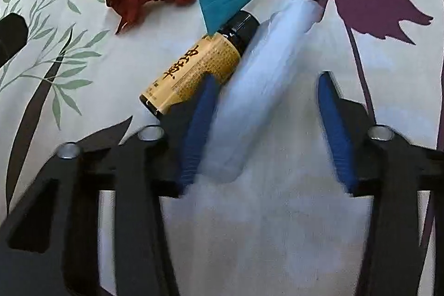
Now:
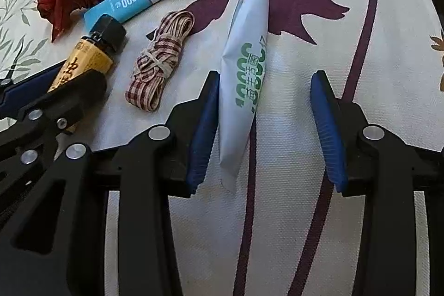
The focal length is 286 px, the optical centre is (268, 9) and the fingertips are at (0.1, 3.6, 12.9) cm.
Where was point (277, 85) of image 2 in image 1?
[390, 82]
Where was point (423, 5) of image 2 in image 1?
out of view
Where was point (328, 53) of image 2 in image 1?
[425, 54]
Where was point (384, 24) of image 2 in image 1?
out of view
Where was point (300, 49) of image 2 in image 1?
[403, 51]
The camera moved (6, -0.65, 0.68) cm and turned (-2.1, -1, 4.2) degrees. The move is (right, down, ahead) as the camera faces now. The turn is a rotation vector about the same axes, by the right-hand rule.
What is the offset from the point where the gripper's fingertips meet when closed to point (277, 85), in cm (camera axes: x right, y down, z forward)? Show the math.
In image 1: (390, 82)
Lens distortion: too large to triangulate
Estimated depth ≈ 12.2 cm
Right of the camera ≈ 0.4 cm
Down from the camera ≈ 3.4 cm
From the fingertips = (right, down, depth) − fingertips = (0.4, 3.4, 12.2) − (0.1, 3.6, 12.9) = (0.3, -0.2, -0.7) cm
Would the fingertips close on that exact spot? yes
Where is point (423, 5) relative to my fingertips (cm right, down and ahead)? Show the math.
In image 1: out of view, so can't triangulate
Estimated depth ≈ 14.0 cm
Right of the camera ≈ 8.6 cm
Down from the camera ≈ -0.2 cm
From the fingertips = (right, down, depth) − fingertips = (8.6, -0.2, 14.0) − (0.1, 3.6, 12.9) = (8.5, -3.8, 1.1) cm
Would the fingertips close on that exact spot? no
